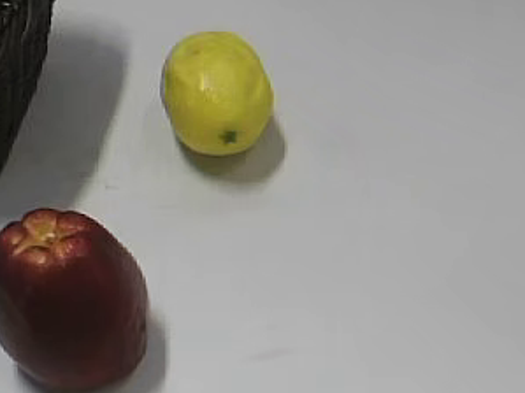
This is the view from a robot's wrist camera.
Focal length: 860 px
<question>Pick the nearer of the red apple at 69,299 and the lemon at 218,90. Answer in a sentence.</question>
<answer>That's the red apple.</answer>
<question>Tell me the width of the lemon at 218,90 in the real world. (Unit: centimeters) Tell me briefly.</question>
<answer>Something like 6.0 centimeters.</answer>
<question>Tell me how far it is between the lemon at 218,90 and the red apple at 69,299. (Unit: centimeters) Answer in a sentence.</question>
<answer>It comes to 17.6 centimeters.</answer>
